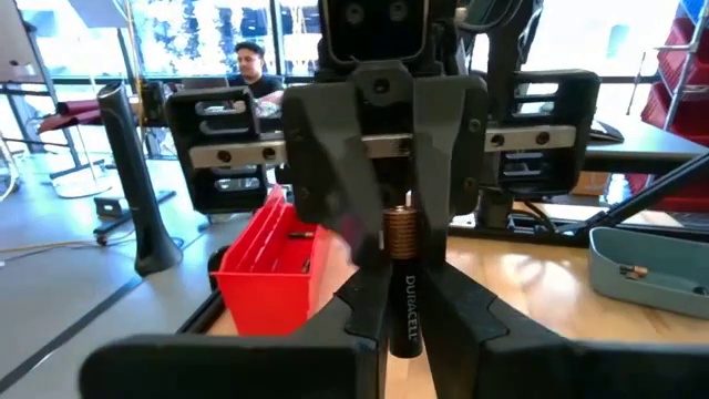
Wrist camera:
Is the spot at pixel column 29, row 216 more in the foreground than the spot at pixel column 441, row 162? Reply YES or NO.
NO
I'm wondering how far the spot at pixel column 29, row 216 is from the spot at pixel column 28, row 85. Answer in feet. Number only.
5.0
From where this photo was taken, how far away is the spot at pixel column 28, row 85 (feet)? Number only.
11.2
How far is the spot at pixel column 164, row 272 to the spot at pixel column 142, row 187 (feet)? Number only.
1.6
between the spot at pixel column 12, row 205 and the spot at pixel column 372, row 213 which is further from camera
spot at pixel column 12, row 205
